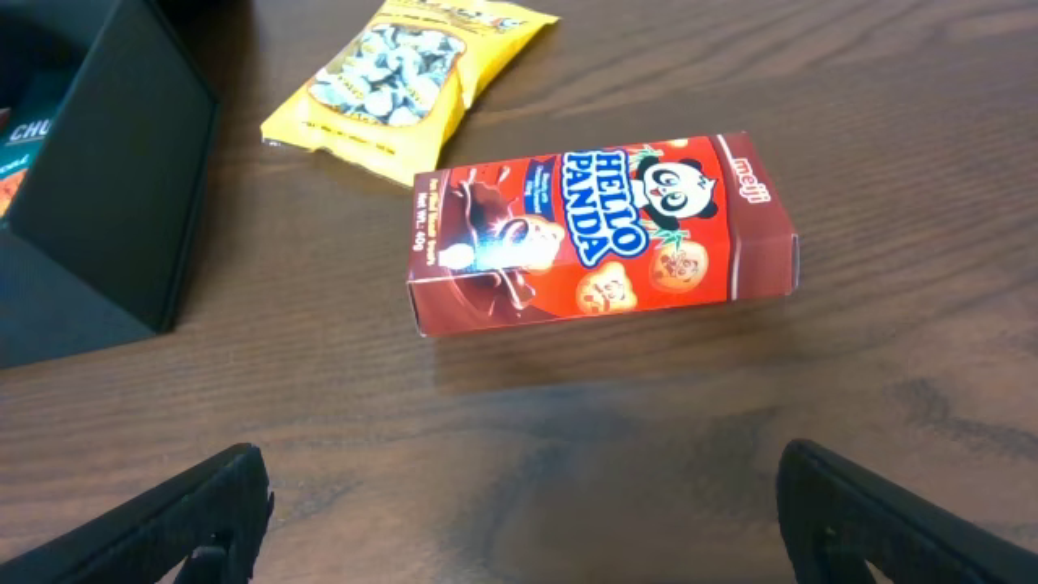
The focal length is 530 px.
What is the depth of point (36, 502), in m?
0.207
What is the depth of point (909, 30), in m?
0.296
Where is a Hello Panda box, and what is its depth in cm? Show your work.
Location: (633, 227)
Opposite edges: (410, 254), (786, 211)
Size in pixels = √((786 - 410)² + (254 - 211)²) = 378 px
Physical size ≈ 13.8 cm
Distance = focal length · physical size / size in pixels = 530 · 13.8 / 378 = 19.3 cm
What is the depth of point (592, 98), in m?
0.297
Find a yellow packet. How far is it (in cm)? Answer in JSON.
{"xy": [377, 111], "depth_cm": 27.9}
